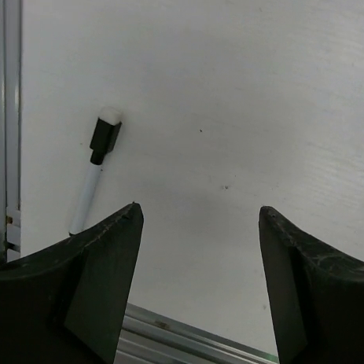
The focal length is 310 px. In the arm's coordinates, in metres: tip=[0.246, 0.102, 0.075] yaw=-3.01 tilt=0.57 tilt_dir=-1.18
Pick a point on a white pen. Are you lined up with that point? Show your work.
White pen: pixel (88, 190)
Spot straight below the gripper: (219, 173)
Offset right in the picture ≈ -0.097 m
Offset up in the picture ≈ -0.017 m
Picture right, in the arm's axes = (cos(yaw), sin(yaw)) = (cos(-3.01), sin(-3.01)) = (-0.991, -0.131)
Picture up, in the arm's axes = (-sin(yaw), cos(yaw)) = (0.131, -0.991)
Move = offset right × picture right + offset up × picture up = -0.097 × (-0.991, -0.131) + (-0.017) × (0.131, -0.991) = (0.094, 0.030) m
Target = tip + move = (0.246, 0.102) + (0.094, 0.030) = (0.340, 0.132) m
Length of the move = √(0.094² + 0.030²) = 0.099 m
Lined up (within 0.02 m)? 0.099 ≥ 0.02, so no
